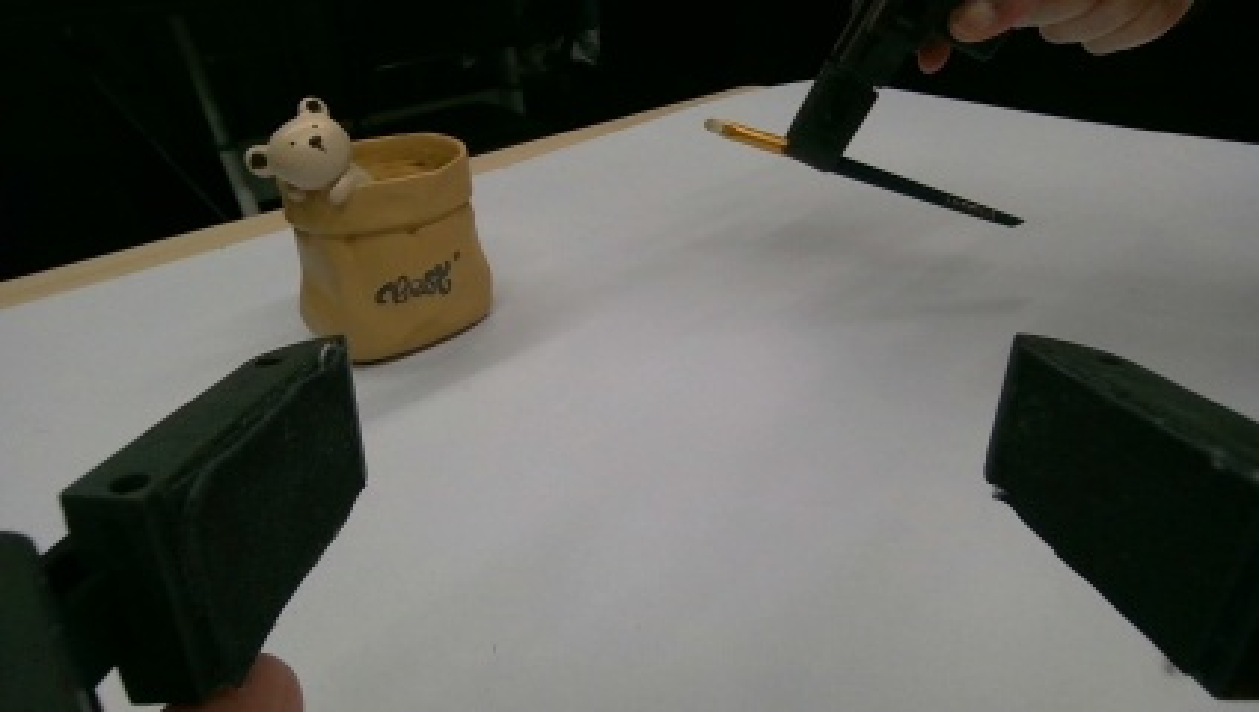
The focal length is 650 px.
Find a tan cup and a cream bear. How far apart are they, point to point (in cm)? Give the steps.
Tan cup: at (396, 268), depth ≈ 26.0 cm
Cream bear: at (304, 155), depth ≈ 22.4 cm
Offset in the image plane ≈ 4.0 cm
Depth offset = 26.0 - 22.4 = 3.6 cm
Total distance = √(offset in the image plane² + depth offset²) = √(4.0² + 3.6²) = 5.4 cm
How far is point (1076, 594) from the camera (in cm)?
17.7
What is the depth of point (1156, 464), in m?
0.069
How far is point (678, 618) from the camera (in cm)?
17.6
